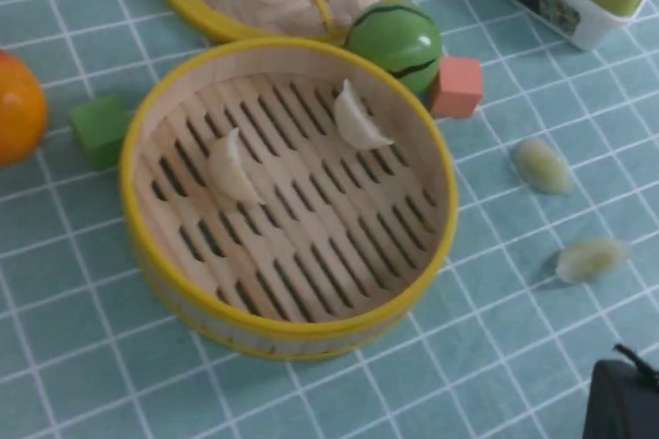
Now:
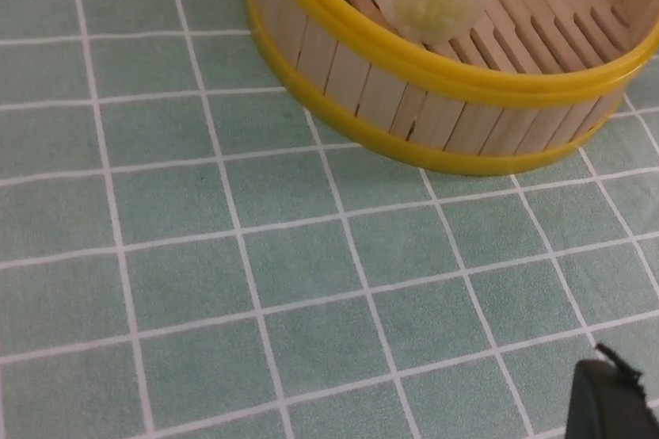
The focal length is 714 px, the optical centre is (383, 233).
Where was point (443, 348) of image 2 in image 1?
out of view
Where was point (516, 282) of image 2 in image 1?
out of view
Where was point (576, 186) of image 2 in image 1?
[406, 347]
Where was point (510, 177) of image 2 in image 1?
[356, 352]
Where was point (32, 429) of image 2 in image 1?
out of view
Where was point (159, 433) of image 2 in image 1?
out of view
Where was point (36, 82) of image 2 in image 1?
out of view
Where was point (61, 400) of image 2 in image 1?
out of view
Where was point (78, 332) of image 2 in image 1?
out of view
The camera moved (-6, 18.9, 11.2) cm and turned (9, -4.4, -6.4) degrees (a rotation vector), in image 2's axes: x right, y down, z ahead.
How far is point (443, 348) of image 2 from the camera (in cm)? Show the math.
Same point in image 1: out of view, so can't triangulate
Depth by eye ~ 30.6 cm
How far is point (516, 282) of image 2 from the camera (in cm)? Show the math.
Same point in image 1: out of view, so can't triangulate
Depth by eye ~ 33.4 cm
